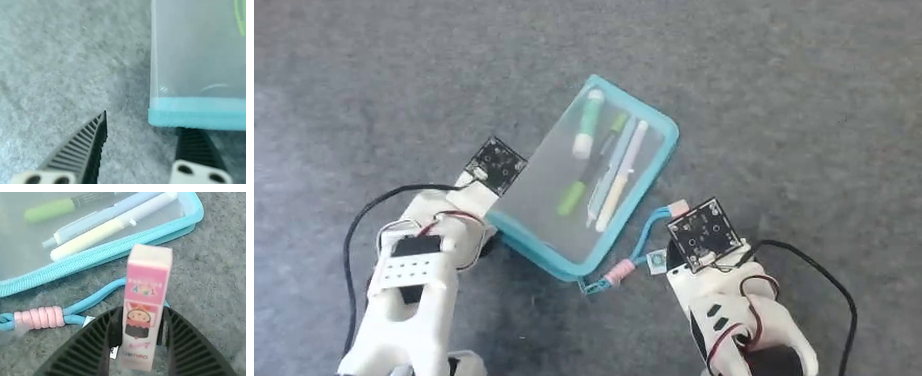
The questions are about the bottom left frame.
Judging by the image, how wide do you think the pink eraser at x=147, y=277 is? About 17 millimeters, judging by the image.
What's the z-distance of the pink eraser at x=147, y=277 from the camera? 103 millimeters, roughly.
